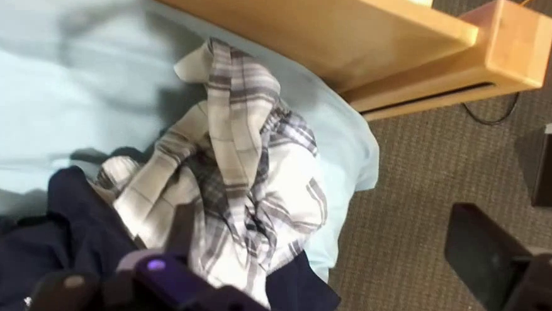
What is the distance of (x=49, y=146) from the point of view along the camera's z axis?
0.467m

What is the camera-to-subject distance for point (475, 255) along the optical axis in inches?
5.78

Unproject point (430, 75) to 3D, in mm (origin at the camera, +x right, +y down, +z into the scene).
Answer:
(140, -72, 437)

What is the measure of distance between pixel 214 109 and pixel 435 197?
1227 mm

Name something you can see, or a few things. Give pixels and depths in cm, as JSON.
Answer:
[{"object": "twisted plaid shirt", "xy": [236, 138], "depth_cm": 41.1}]

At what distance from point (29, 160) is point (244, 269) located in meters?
0.255

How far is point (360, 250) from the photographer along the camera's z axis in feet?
4.669

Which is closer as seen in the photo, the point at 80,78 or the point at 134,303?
the point at 134,303

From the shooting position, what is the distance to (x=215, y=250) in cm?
39.2

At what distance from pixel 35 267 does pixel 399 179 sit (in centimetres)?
123.4

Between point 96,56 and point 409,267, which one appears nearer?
point 96,56

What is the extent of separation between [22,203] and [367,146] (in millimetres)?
384

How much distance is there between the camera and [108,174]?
452 millimetres

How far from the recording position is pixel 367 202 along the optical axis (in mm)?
1438

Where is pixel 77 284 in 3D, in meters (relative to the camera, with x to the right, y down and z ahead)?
(-0.046, 0.030, 0.102)

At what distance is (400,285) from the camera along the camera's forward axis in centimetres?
146.2

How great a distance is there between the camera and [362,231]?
4.689 ft
